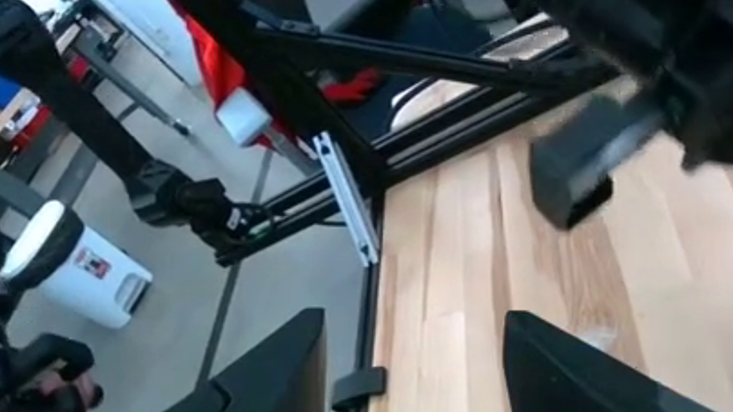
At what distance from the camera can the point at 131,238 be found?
3678 millimetres

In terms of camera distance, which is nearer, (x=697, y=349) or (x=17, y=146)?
(x=697, y=349)

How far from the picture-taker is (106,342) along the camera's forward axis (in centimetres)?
304.3

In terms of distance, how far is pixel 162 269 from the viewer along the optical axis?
10.353 ft

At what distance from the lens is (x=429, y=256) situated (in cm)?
58.1

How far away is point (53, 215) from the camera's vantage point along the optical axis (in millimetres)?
2641

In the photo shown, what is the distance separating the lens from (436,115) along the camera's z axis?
68.9 cm

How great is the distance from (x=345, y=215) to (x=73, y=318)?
3317 mm

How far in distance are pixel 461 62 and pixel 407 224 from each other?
0.17 metres

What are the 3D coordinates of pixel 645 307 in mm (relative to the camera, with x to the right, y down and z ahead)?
(194, 71, 409)

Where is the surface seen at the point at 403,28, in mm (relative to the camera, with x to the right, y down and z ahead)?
(61, -295, 993)

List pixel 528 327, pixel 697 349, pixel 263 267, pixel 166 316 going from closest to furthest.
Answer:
1. pixel 528 327
2. pixel 697 349
3. pixel 263 267
4. pixel 166 316

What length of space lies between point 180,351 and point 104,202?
211.7 cm

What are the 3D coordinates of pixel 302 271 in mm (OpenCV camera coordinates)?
(-255, 259, 2321)

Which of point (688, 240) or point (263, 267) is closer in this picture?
point (688, 240)

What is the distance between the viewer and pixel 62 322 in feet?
11.31

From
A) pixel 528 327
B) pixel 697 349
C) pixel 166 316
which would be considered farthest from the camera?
pixel 166 316

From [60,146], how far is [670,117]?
4199mm

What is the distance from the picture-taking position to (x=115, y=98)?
413.7 centimetres

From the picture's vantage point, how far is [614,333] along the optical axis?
412mm

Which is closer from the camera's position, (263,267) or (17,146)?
(263,267)

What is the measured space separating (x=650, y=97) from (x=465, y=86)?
50.0 centimetres

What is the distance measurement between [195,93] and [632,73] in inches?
174.02
